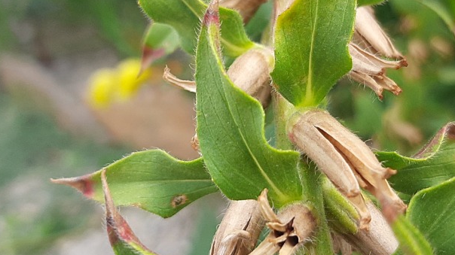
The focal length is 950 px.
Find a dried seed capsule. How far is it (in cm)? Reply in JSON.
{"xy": [343, 158], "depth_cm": 15.6}
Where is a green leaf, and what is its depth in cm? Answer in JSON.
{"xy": [236, 129], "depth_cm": 15.2}
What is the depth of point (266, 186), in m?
0.16
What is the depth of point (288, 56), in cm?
15.9
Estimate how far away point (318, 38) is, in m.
0.16
